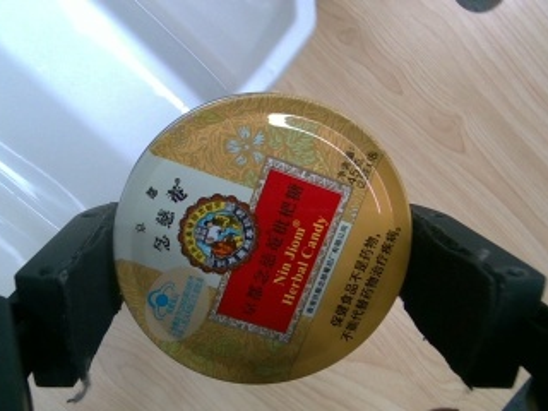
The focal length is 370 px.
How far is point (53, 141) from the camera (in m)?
0.24
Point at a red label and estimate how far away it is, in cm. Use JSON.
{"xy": [297, 206], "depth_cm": 7.4}
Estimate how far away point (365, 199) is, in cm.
7.5
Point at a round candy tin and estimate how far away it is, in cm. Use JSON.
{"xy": [264, 221], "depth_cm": 7.5}
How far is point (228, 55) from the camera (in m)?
0.25
